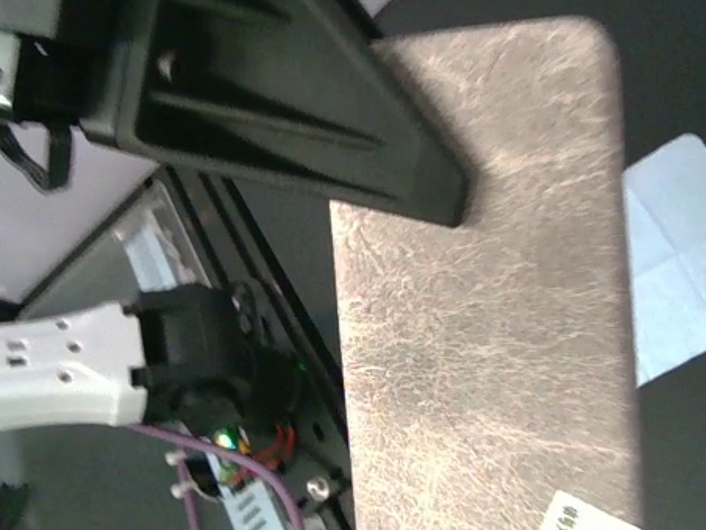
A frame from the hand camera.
1. How far does the spot at (663, 249) lie from the point of view of this shot? (in centimetres)
42.5
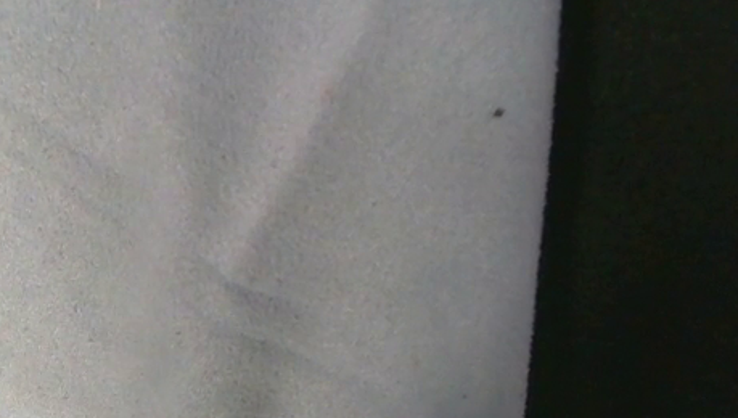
2. How far does the spot at (679, 135) lie from the point of view of this shot? (in centimetres)
6.7
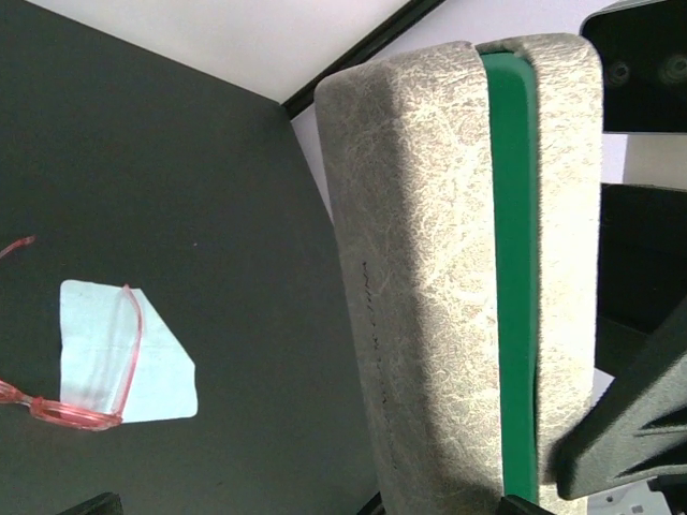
3. How far does the spot at (495, 366) lie from the point of view of this shot? (in centimetres)
10.1
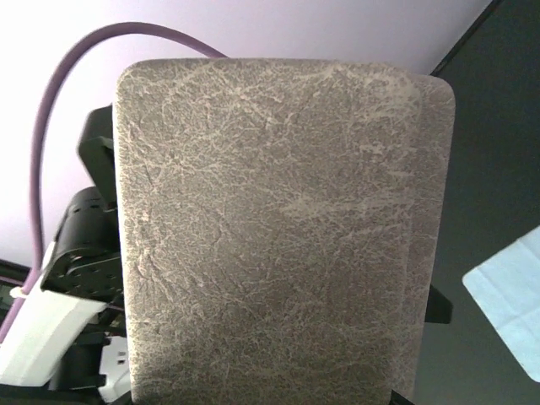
4. How far does the spot at (374, 120) lie from the point of view of this shot? (in centimetres)
7.3
